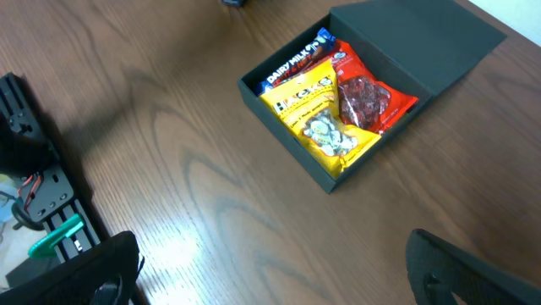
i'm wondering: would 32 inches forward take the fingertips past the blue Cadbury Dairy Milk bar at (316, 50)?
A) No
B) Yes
B)

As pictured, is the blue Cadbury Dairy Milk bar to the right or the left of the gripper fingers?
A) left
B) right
B)

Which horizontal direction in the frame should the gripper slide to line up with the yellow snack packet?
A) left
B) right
B)

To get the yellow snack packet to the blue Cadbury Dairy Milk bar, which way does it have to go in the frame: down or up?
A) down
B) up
B)

